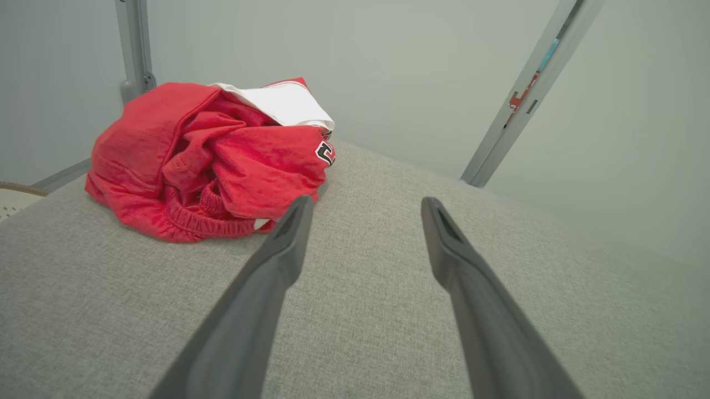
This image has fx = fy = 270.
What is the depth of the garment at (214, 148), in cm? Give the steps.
Actual size ≈ 13.1 cm
Opposite edges: (191, 241), (229, 92)
Apparent size = √((229 − 191)² + (241 − 92)²) = 154 px
Depth = focal length × actual size / apparent size = 270 × 13.1 / 154 = 23.0 cm
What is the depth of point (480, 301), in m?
0.07
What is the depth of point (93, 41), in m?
0.55
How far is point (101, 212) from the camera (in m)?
0.23
